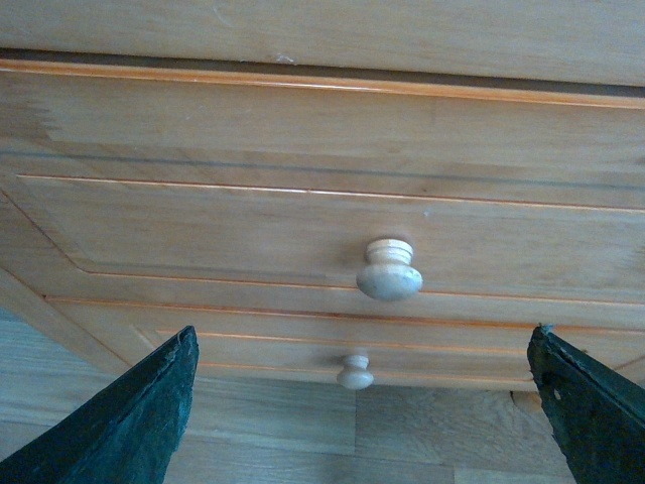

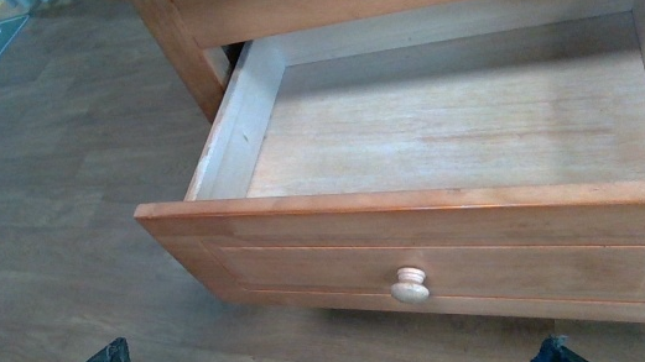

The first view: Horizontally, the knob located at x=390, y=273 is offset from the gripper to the right.
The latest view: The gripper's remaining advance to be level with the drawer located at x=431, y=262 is 19.0 cm.
